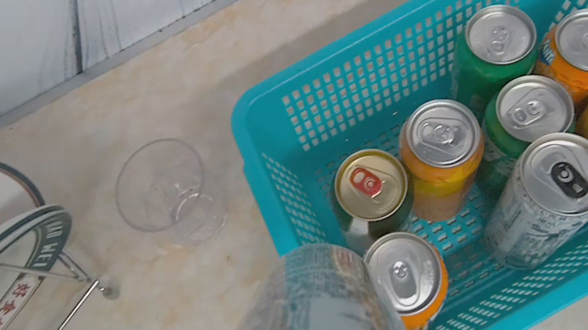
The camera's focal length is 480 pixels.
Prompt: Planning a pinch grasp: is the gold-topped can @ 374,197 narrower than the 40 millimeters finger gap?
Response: No.

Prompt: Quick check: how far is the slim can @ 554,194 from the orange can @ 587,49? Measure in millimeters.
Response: ~130 millimeters

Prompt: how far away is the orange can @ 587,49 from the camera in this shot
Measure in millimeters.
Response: It's about 360 millimeters away.

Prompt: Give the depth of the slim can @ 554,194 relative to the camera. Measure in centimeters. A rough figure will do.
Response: 30 centimeters from the camera.

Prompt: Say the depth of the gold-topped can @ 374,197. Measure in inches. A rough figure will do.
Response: Approximately 14 inches.

